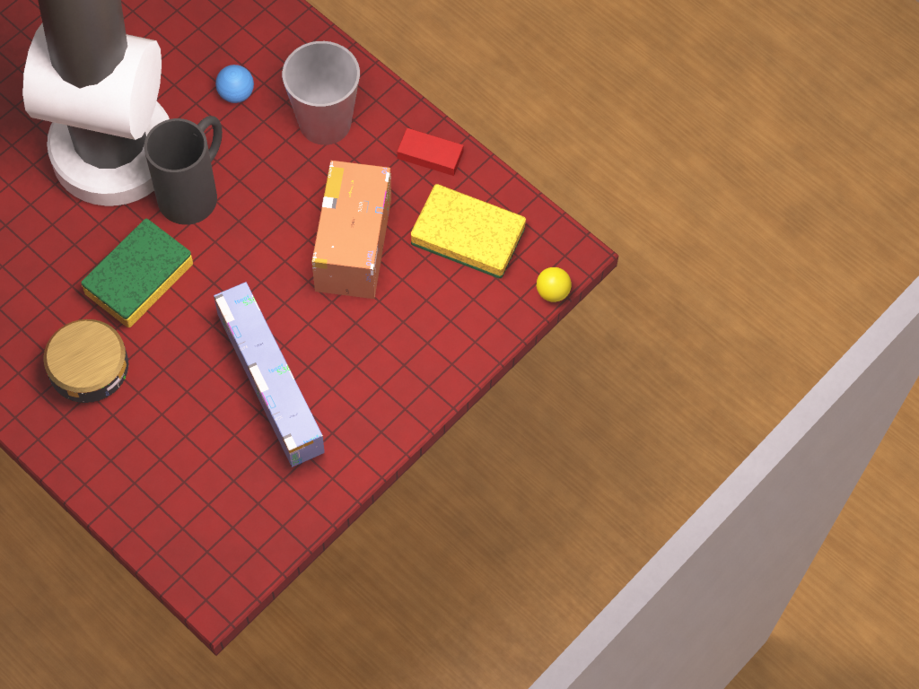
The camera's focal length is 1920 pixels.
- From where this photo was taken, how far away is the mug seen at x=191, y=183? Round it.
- 2.0m
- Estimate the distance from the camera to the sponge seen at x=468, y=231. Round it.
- 2.1m
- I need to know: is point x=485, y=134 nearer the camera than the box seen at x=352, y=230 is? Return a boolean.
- false
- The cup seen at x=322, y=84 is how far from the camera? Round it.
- 2.2m
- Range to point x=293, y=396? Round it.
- 2.0m
